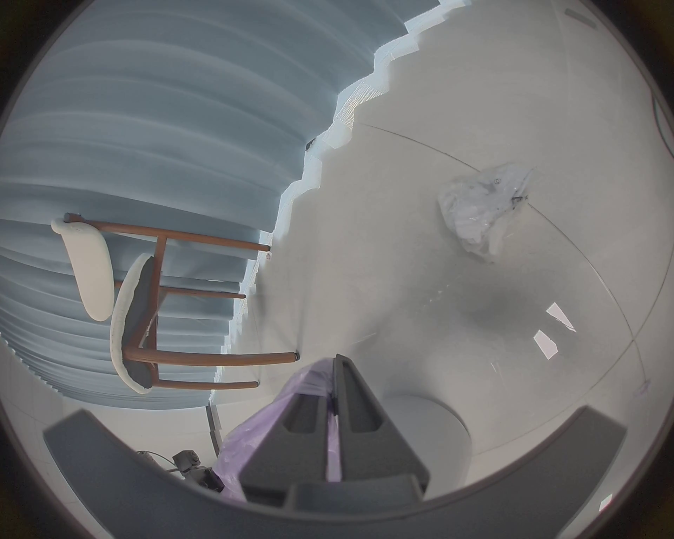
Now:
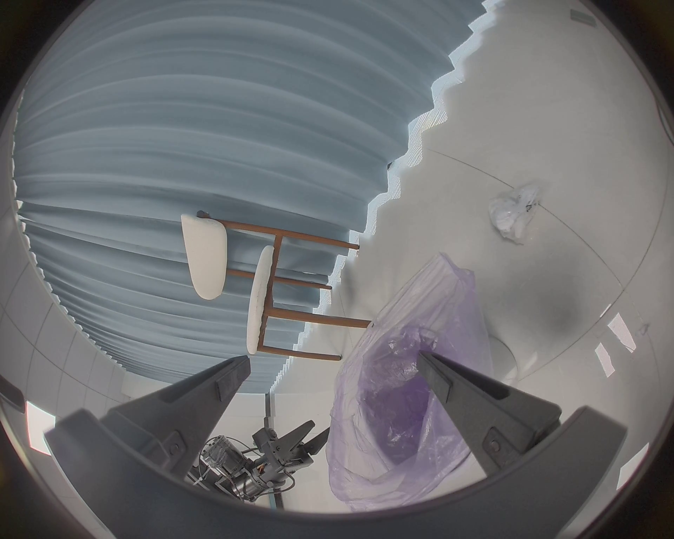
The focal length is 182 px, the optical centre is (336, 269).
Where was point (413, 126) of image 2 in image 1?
[344, 98]
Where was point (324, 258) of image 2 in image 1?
[232, 262]
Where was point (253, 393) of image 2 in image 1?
[191, 408]
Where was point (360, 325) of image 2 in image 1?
[260, 362]
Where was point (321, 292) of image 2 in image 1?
[234, 301]
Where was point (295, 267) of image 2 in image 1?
[196, 274]
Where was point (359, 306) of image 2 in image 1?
[270, 322]
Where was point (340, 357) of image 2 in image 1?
[257, 383]
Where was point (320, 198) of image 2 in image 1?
[214, 186]
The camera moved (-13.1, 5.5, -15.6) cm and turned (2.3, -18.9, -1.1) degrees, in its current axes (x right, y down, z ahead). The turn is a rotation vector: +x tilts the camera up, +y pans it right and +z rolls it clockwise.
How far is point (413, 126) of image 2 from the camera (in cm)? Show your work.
Same point in image 1: (344, 98)
Lens distortion: too large to triangulate
Depth ≈ 58.5 cm
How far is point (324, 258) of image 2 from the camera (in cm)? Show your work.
Same point in image 1: (232, 262)
Lens distortion: too large to triangulate
Depth ≈ 100.2 cm
